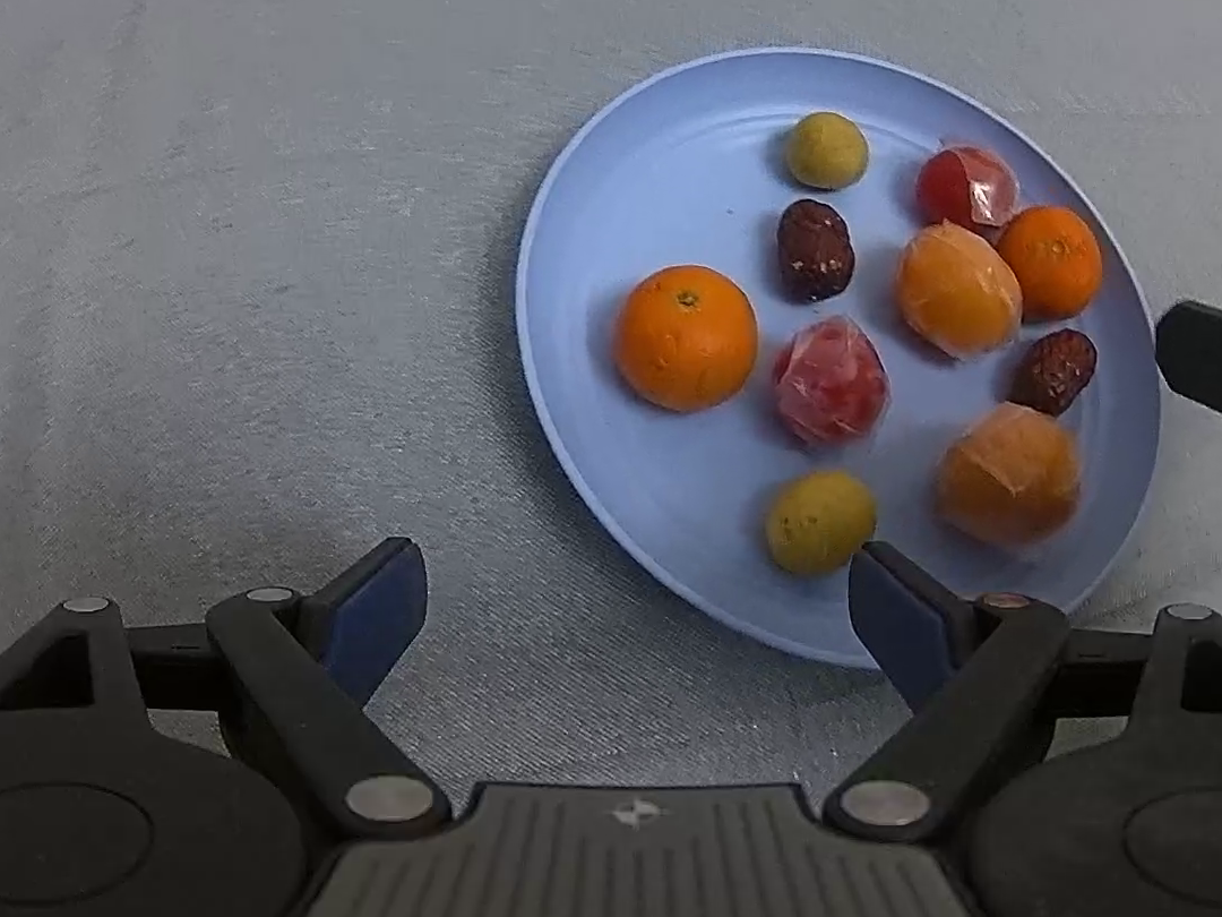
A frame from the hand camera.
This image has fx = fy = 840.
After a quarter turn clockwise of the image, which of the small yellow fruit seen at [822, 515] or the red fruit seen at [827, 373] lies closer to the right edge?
the red fruit
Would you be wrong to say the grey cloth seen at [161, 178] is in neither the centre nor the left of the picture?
yes
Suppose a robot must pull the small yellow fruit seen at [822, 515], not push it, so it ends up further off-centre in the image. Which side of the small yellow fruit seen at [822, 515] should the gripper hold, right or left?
right
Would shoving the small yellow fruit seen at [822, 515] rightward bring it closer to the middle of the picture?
no
